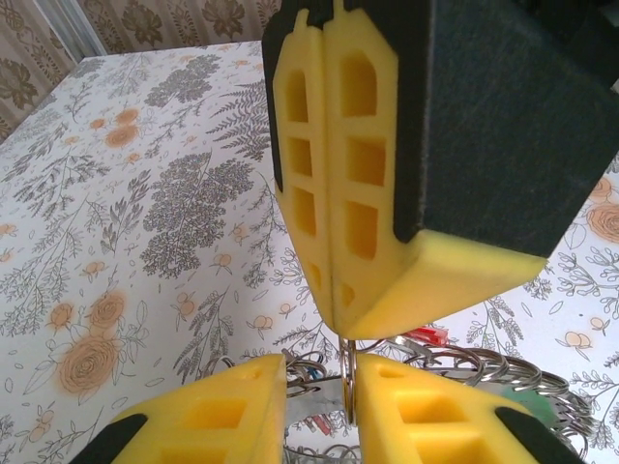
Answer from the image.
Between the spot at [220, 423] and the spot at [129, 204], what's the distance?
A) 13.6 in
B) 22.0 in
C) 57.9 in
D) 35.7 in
A
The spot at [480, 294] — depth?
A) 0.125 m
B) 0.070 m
B
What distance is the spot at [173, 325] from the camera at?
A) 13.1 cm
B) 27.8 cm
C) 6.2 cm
B
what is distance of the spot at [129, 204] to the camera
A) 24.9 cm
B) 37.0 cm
B
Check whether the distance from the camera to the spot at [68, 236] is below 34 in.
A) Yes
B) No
A
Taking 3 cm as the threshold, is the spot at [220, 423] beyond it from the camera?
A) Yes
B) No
A
